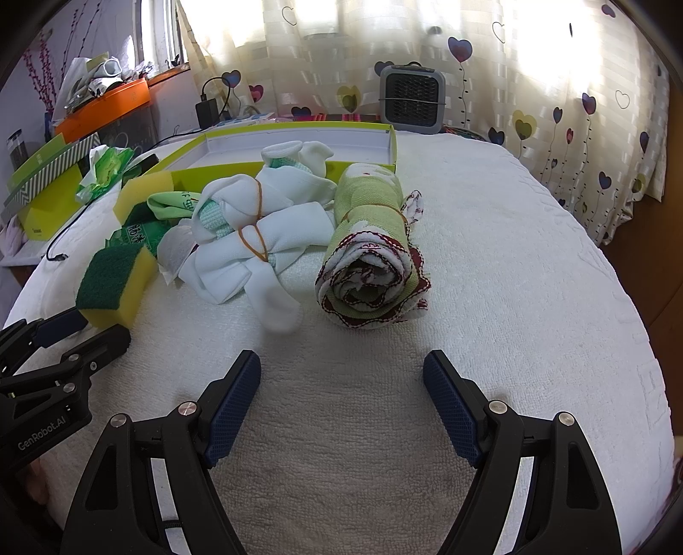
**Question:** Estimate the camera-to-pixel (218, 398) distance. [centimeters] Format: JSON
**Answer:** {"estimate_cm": 7.6}

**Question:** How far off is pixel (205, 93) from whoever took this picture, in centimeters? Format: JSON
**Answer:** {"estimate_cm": 42.8}

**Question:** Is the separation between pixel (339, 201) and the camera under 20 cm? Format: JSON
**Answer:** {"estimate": true}

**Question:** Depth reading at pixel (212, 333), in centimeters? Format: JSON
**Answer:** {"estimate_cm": 13.1}

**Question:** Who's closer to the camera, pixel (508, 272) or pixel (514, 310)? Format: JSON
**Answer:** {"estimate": "pixel (514, 310)"}

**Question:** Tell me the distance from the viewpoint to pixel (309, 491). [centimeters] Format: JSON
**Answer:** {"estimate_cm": 8.0}

